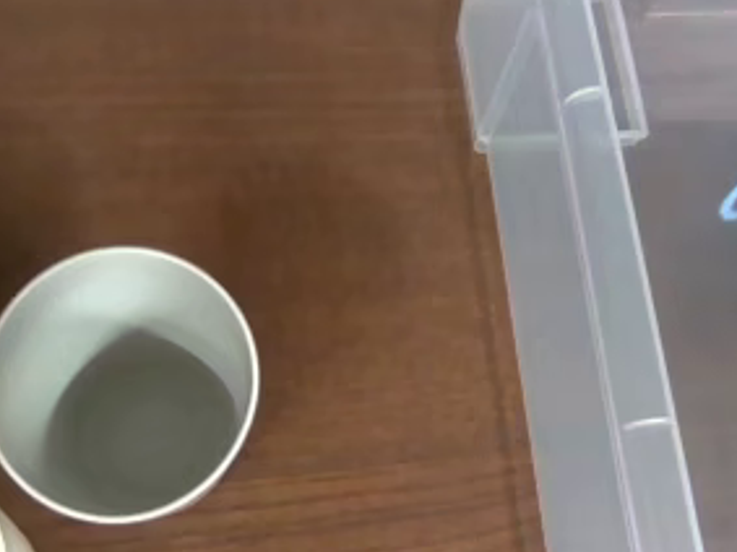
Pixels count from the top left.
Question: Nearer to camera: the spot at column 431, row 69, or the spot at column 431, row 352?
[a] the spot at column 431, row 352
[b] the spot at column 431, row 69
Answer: a

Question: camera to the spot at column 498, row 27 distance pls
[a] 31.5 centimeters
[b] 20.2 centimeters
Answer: a

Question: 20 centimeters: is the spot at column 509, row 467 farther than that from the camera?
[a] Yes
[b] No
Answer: a

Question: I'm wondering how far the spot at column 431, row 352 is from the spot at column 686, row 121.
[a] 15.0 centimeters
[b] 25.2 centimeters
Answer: a

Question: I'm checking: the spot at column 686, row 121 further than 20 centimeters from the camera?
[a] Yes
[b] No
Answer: a

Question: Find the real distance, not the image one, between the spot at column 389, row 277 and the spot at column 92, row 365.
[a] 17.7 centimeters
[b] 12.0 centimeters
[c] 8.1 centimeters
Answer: b

